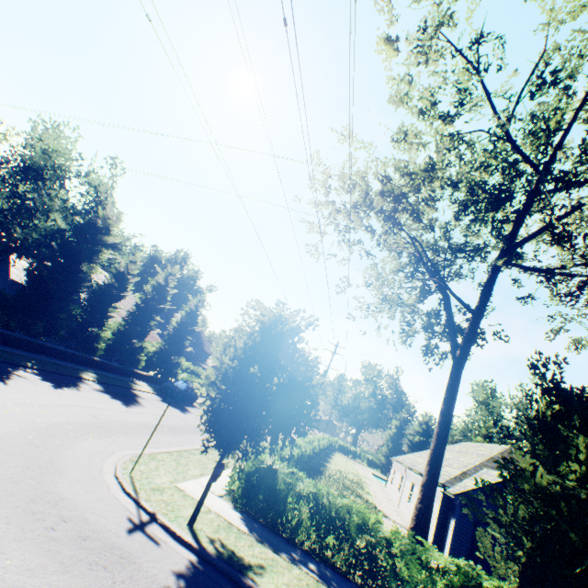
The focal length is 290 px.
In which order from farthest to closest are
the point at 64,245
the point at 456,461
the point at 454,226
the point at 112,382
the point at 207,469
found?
the point at 456,461
the point at 112,382
the point at 64,245
the point at 454,226
the point at 207,469

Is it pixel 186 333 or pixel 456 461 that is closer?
pixel 456 461

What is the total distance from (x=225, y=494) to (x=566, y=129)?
713 inches

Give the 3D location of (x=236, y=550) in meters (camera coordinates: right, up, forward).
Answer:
(-1.41, -6.32, 7.24)

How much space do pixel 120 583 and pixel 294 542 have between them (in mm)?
5710

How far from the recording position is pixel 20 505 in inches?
217

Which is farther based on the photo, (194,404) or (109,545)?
(194,404)

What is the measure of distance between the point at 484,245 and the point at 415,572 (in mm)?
14532

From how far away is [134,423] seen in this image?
548 inches

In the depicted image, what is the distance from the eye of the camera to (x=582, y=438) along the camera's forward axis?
606cm

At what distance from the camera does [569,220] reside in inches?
519

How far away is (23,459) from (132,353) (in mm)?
20545

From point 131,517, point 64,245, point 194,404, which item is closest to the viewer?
point 131,517

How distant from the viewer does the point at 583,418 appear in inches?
268

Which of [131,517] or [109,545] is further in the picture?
[131,517]

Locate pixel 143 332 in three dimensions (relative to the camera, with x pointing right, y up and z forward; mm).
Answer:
(-13380, -3396, 26188)

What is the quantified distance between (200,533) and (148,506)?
146cm

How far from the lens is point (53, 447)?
8141mm

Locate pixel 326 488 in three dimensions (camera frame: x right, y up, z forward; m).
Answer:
(1.09, -6.49, 9.82)

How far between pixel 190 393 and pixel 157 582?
23.6 meters

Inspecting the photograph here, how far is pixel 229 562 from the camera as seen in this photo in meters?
6.64

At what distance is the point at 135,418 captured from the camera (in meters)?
14.7

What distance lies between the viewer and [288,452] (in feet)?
47.5
